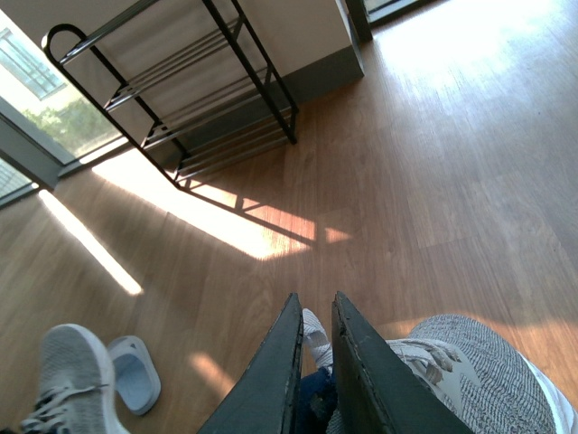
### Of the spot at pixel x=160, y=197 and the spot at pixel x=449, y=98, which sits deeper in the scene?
spot at pixel x=160, y=197

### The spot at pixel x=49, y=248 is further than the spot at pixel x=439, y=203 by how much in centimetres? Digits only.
75.2

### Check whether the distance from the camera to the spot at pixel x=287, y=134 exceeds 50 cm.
yes

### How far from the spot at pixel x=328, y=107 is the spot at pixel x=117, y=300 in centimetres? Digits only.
87.6

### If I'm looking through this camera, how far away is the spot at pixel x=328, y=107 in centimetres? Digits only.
117.3

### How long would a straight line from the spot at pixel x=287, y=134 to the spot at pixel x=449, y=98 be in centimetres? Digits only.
44.7

